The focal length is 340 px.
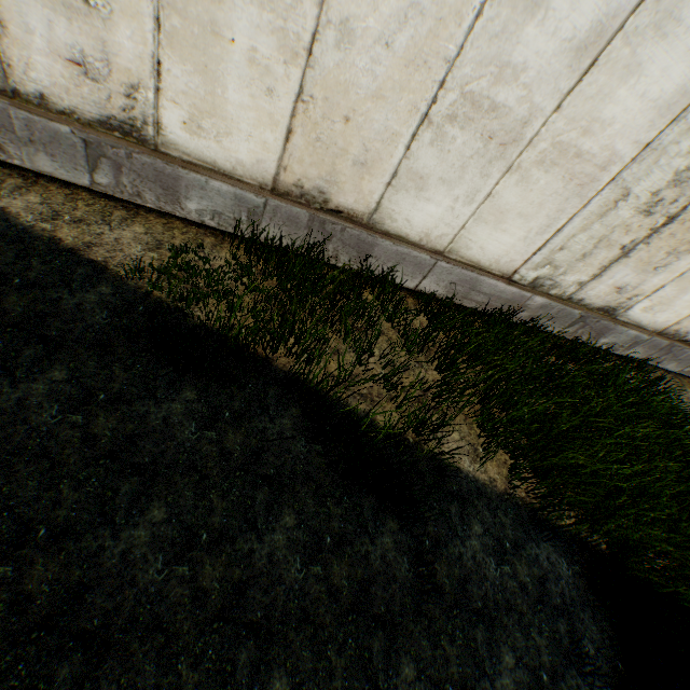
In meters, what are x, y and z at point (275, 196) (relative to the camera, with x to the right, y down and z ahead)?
(-0.82, -1.75, 4.07)

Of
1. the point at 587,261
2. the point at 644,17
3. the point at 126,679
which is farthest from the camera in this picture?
the point at 587,261

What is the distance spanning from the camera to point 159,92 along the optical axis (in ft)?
10.6

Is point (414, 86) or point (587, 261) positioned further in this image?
point (587, 261)

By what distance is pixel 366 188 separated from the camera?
4039 mm

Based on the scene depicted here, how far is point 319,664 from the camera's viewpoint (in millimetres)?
2438

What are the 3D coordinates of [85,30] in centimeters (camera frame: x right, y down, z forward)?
(-216, -262, 287)

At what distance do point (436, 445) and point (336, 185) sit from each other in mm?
3124

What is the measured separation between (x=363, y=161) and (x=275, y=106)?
3.39 ft

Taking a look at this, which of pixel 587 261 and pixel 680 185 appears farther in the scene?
pixel 587 261

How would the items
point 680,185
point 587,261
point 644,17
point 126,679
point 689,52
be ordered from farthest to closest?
point 587,261 → point 680,185 → point 689,52 → point 644,17 → point 126,679

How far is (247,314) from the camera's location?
154 inches

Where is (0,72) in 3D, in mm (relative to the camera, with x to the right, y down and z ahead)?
(-3067, -2424, 3072)

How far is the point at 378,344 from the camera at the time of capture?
179 inches

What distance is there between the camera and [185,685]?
6.97 feet

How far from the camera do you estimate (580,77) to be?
325cm

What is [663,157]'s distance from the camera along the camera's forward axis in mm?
3885

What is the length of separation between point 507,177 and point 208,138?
3.32 meters

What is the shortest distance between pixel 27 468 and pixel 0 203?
2861 mm

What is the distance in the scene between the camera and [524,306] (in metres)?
5.71

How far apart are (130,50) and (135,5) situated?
32cm

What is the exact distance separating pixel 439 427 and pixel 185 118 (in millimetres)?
4176

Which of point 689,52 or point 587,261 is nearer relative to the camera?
point 689,52
